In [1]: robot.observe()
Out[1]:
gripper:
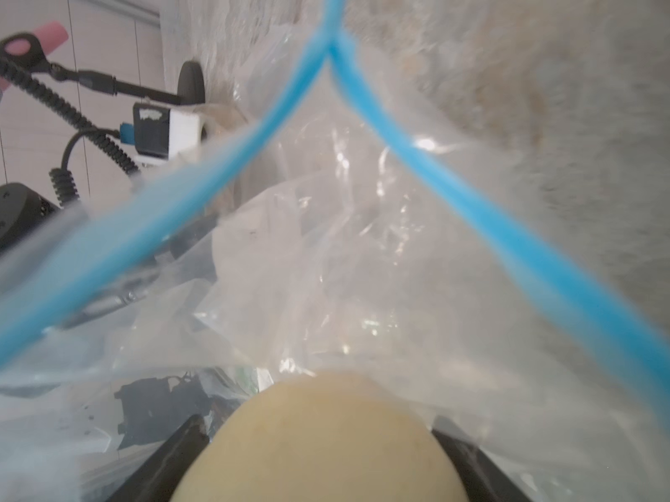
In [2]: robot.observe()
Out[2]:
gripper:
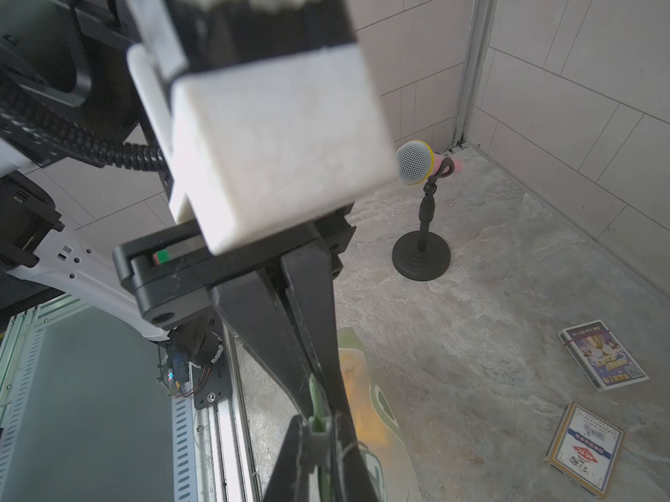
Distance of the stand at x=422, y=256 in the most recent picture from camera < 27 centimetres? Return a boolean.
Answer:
False
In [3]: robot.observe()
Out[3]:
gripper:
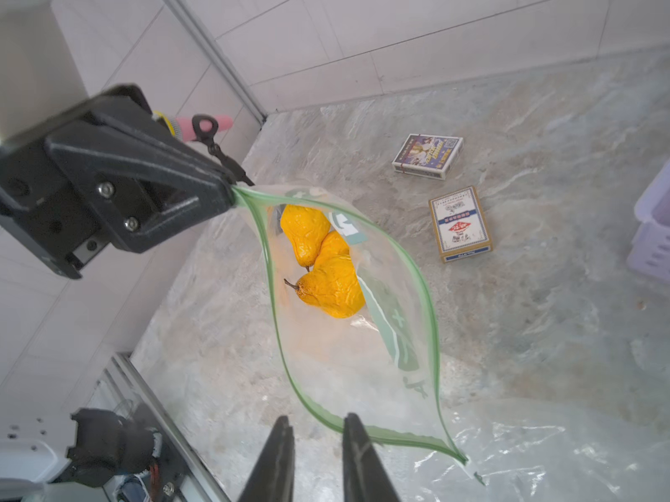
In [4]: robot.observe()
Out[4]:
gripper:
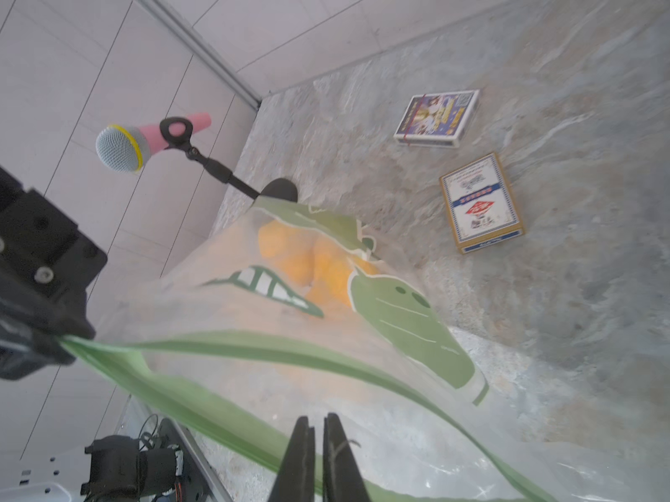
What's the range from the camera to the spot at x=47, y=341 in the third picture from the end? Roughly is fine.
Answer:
Roughly 65 centimetres from the viewpoint.
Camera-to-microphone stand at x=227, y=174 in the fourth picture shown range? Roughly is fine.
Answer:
Maybe 46 centimetres.
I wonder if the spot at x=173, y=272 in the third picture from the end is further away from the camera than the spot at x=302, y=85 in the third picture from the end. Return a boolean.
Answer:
True
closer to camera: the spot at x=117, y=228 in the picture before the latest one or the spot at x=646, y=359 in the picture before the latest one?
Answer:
The spot at x=117, y=228 in the picture before the latest one is nearer the lens.
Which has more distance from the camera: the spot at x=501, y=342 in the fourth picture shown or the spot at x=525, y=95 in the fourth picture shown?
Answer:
That would be the spot at x=525, y=95 in the fourth picture shown.
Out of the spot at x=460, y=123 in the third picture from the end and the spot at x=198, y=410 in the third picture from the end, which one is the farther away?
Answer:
The spot at x=460, y=123 in the third picture from the end is further.
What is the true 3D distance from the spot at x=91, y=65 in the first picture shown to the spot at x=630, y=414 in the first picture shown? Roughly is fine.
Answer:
About 96 centimetres, straight-line.
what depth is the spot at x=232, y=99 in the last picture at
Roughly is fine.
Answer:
Approximately 77 centimetres.
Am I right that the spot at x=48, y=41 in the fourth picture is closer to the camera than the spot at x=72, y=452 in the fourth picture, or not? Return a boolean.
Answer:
False
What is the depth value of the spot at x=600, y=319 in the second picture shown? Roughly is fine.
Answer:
I'd estimate 49 centimetres.
